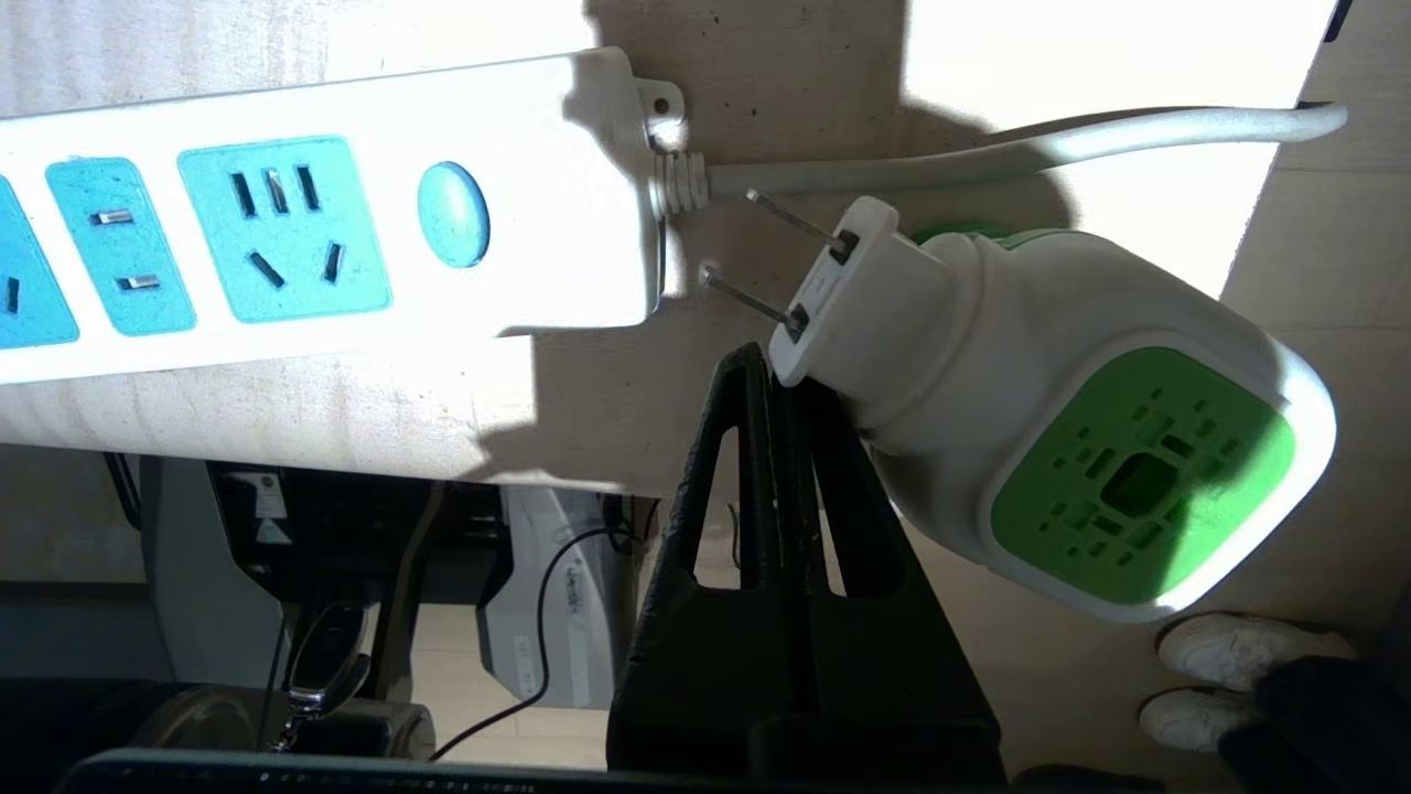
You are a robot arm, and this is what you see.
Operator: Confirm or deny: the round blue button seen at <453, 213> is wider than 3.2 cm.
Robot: No
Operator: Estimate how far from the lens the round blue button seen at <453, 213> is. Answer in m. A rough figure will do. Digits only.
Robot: 0.14
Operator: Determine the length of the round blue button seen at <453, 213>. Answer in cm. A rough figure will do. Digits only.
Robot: 2
